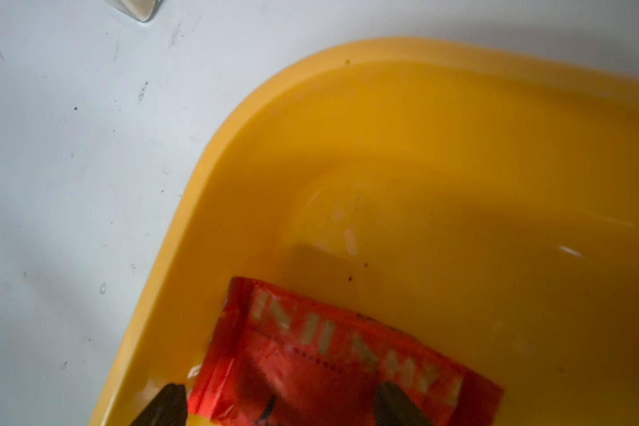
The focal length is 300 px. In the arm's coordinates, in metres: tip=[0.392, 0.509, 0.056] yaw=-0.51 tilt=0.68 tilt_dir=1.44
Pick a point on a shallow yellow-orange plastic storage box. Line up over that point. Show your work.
Shallow yellow-orange plastic storage box: pixel (508, 268)
Spot straight below the gripper: (283, 392)
Offset right in the image ≈ 0.077 m
Offset up in the image ≈ 0.038 m
Image right, in the arm's axes = (cos(yaw), sin(yaw)) = (cos(-0.51), sin(-0.51)) = (0.873, -0.488)
Image up, in the arm's axes = (-sin(yaw), cos(yaw)) = (0.488, 0.873)
Move = offset right × image right + offset up × image up = 0.077 × (0.873, -0.488) + 0.038 × (0.488, 0.873) = (0.086, -0.004) m
Goal = tip + move = (0.392, 0.509) + (0.086, -0.004) = (0.478, 0.505) m
Length of the move = √(0.086² + (-0.004)²) = 0.086 m
Lined up already (within 0.02 m)? 0.086 ≥ 0.02, so no
